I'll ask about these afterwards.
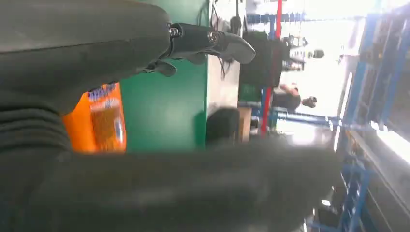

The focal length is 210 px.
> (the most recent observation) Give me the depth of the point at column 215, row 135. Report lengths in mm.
981 mm
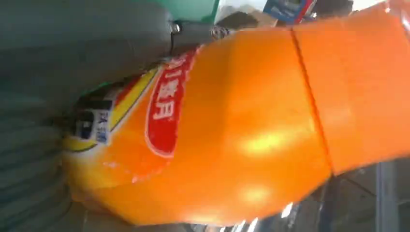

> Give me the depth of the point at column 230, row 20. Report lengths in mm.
852 mm
